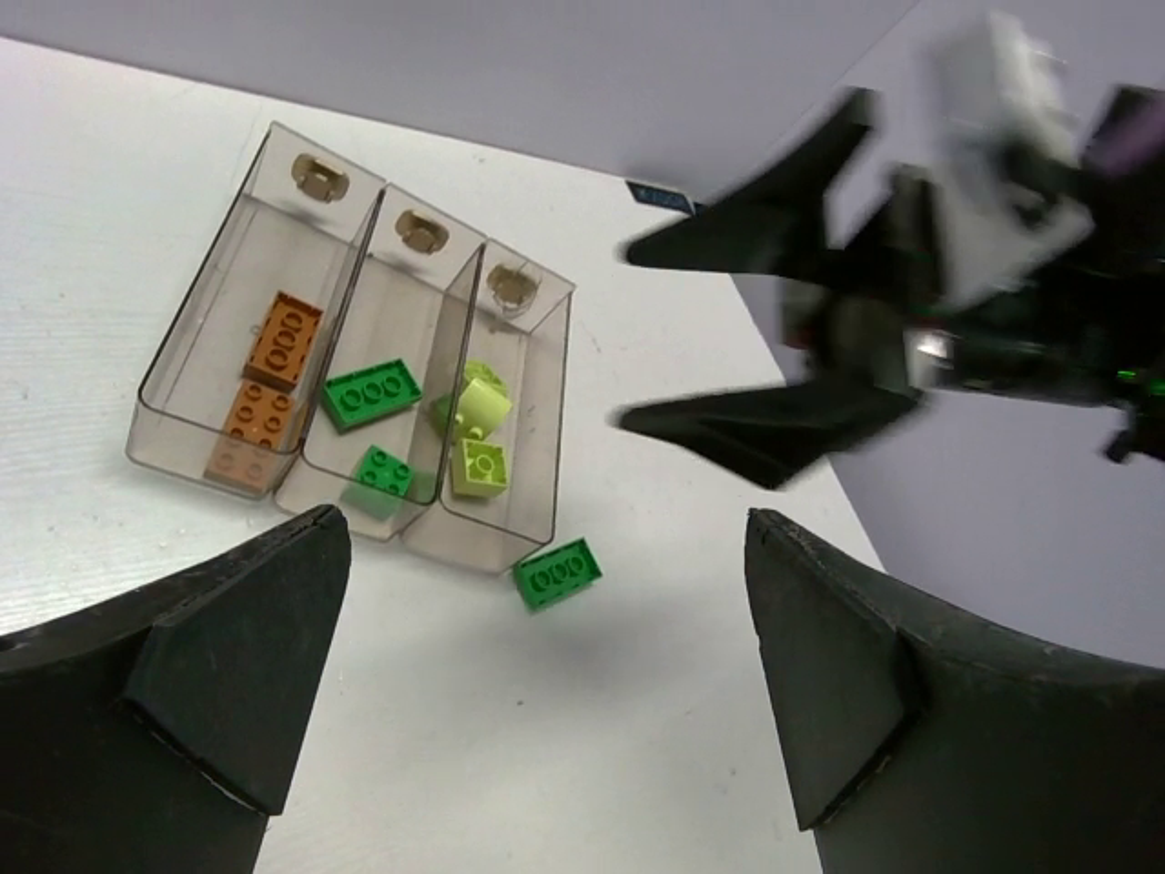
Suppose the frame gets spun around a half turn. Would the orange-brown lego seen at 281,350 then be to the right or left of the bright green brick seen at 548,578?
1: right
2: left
1
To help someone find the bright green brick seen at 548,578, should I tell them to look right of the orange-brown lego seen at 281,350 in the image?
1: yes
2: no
1
